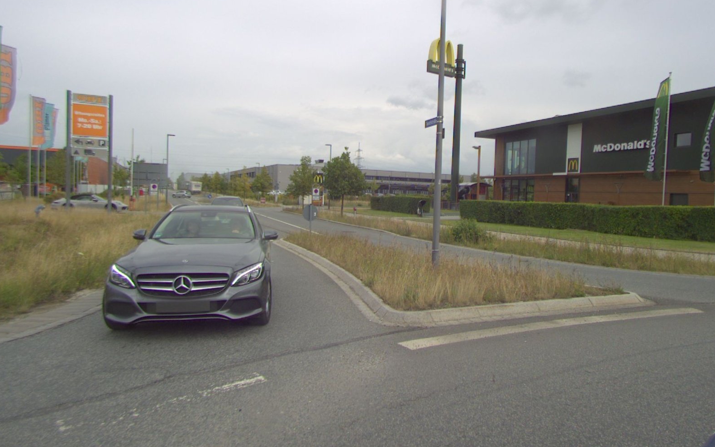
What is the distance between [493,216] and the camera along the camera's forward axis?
3160 cm

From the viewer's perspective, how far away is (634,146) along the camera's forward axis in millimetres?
36501

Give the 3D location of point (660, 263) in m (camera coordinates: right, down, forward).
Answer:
(8.61, 1.08, 12.60)

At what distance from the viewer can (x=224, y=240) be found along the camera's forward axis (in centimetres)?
577

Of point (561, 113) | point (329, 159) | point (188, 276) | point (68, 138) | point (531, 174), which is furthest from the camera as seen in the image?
point (531, 174)

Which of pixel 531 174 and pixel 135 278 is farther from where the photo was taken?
pixel 531 174

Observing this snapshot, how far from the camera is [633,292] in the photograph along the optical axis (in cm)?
733

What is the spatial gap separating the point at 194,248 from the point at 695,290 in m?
8.90

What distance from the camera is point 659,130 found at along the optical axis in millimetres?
30413

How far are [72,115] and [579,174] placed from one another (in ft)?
134

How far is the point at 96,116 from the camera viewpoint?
27.7 meters

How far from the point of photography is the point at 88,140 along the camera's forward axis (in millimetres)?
27517

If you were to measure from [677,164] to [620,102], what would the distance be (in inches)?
251

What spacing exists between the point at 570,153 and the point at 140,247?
44595 mm

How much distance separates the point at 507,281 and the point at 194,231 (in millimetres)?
5191

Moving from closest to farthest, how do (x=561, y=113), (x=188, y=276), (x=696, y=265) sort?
(x=188, y=276) → (x=696, y=265) → (x=561, y=113)

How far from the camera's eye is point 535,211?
2769cm

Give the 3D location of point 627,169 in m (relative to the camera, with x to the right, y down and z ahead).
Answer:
(21.71, -4.17, 35.45)

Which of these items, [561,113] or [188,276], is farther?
[561,113]

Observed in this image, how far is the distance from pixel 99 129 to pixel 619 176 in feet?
130

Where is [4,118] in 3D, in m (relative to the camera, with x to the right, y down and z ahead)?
(-19.92, -5.73, 25.71)

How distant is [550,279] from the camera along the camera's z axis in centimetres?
765

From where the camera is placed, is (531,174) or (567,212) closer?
(567,212)
